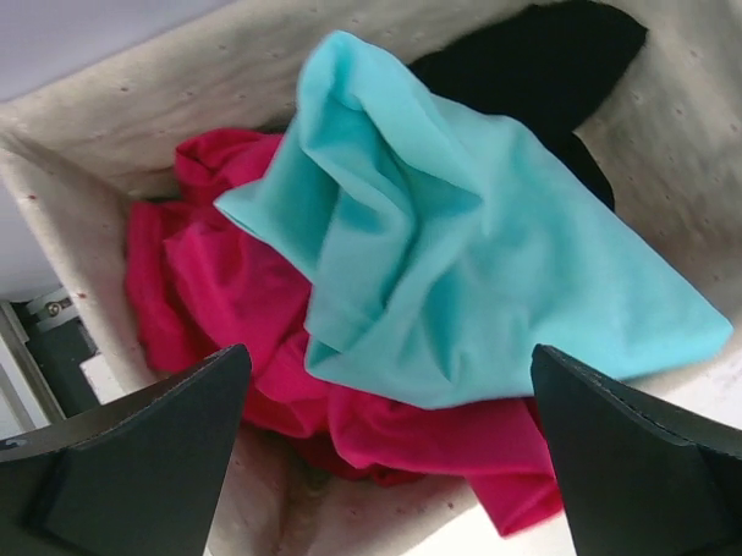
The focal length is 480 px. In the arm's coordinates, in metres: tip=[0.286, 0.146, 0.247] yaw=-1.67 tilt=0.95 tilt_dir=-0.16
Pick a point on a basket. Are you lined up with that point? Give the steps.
Basket: pixel (110, 98)
Spot straight below the gripper: (386, 354)
Offset right in the image ≈ -0.118 m
Offset up in the image ≈ 0.110 m
Image right, in the arm's axes = (cos(yaw), sin(yaw)) = (cos(-1.67), sin(-1.67)) = (-0.099, -0.995)
Image up, in the arm's axes = (-sin(yaw), cos(yaw)) = (0.995, -0.099)
Move = offset right × image right + offset up × image up = -0.118 × (-0.099, -0.995) + 0.110 × (0.995, -0.099) = (0.121, 0.107) m
Goal = tip + move = (0.286, 0.146) + (0.121, 0.107) = (0.407, 0.253) m
Distance to move = √(0.121² + 0.107²) = 0.162 m
Lined up (within 0.02 m)? 0.162 ≥ 0.02, so no
